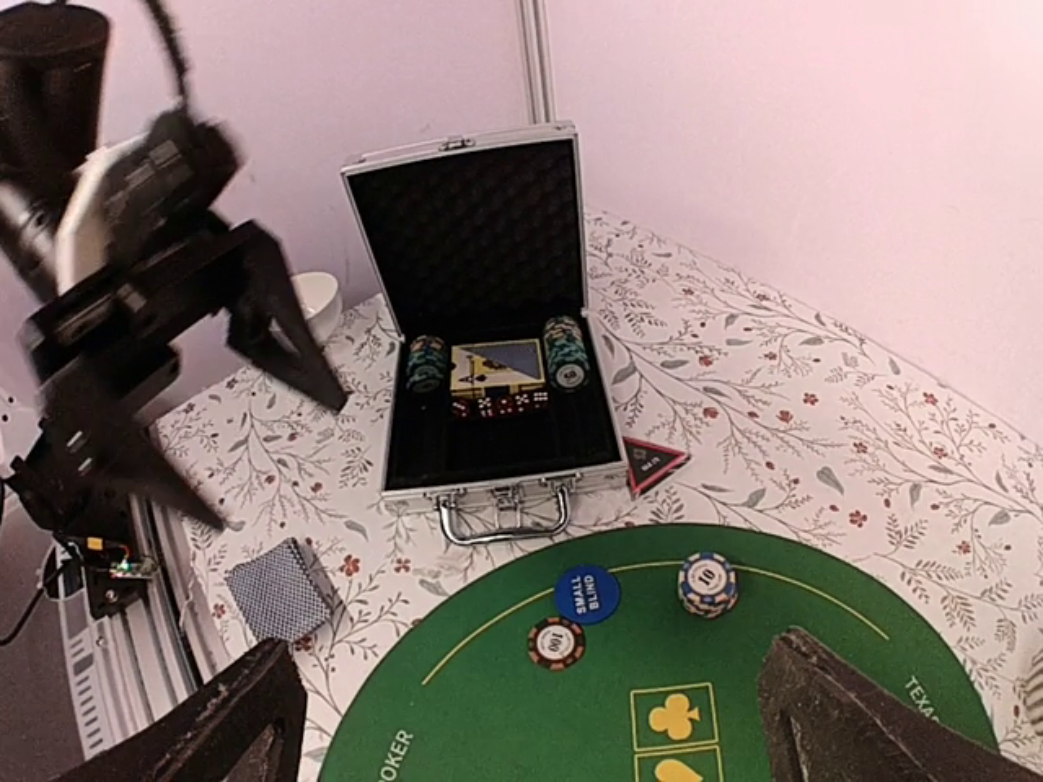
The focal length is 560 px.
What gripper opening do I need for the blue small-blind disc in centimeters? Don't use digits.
five centimetres
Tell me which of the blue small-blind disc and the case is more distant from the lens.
the case
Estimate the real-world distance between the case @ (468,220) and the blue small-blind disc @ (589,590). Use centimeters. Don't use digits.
thirty-four centimetres
